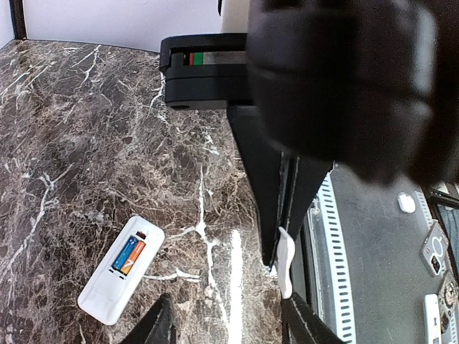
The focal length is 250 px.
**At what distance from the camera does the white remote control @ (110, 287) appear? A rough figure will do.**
approximately 22 centimeters

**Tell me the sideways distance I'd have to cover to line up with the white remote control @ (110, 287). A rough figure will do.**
left: 12 centimeters

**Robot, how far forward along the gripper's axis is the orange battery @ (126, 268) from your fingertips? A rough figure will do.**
approximately 12 centimeters

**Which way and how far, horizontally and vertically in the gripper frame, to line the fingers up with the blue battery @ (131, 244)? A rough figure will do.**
left: 11 centimeters and down: 9 centimeters

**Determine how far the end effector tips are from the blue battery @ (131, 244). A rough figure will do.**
approximately 20 centimeters

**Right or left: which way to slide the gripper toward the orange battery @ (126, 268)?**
left

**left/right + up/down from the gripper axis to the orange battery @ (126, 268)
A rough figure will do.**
left: 11 centimeters and down: 11 centimeters

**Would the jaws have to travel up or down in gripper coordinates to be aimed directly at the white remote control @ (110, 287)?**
down

